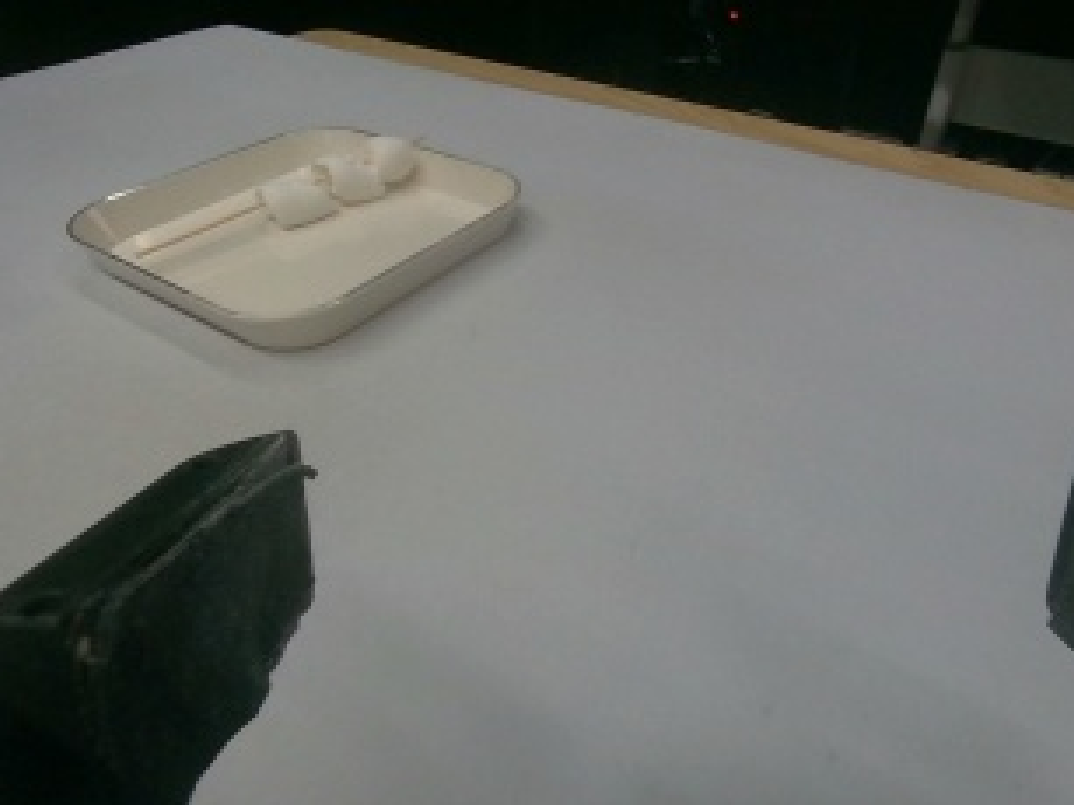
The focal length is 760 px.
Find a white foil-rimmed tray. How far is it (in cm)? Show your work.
Position in the image: (274, 285)
Endpoints: (147, 293), (493, 171)
Size in the image = sqrt((493 - 147)^2 + (293 - 171)^2) = 367 px
Real size: about 15.8 cm
Depth = focal length * real size / size in the image = 760 * 15.8 / 367 = 32.7 cm
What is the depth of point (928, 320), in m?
0.294
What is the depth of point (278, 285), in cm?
30.8
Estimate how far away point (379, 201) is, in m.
0.371
